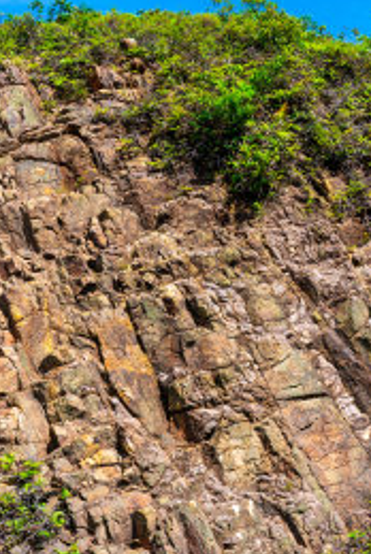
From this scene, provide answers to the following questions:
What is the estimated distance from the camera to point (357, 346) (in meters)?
14.2

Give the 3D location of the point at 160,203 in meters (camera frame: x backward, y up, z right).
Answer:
(-16.32, 1.58, -0.53)

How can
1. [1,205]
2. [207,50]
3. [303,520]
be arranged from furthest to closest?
[207,50] → [1,205] → [303,520]

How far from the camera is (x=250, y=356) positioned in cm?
1384

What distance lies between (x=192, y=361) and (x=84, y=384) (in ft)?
6.37

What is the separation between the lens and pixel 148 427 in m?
13.2

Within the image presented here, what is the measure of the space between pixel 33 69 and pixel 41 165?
3809 mm

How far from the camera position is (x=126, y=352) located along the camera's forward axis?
45.5 ft

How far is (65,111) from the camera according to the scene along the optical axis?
59.1ft

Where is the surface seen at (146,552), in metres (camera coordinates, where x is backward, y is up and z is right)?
(-11.67, -4.07, -0.59)

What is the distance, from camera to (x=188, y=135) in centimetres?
1736

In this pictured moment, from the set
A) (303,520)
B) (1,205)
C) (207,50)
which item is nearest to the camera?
(303,520)

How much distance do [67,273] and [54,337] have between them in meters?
1.44

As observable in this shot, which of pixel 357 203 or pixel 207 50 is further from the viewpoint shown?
pixel 207 50

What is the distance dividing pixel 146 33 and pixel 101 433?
37.6 feet

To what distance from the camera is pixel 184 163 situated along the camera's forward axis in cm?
1693

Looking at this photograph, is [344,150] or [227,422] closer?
[227,422]

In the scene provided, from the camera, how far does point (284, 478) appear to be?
41.6 feet

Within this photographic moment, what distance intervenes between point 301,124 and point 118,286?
6.42 meters

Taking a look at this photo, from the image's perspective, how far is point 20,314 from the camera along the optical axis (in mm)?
14136

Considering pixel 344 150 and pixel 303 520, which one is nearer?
pixel 303 520

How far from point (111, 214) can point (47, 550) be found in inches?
266

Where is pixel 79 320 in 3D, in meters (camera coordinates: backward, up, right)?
(-14.16, -0.78, -1.94)
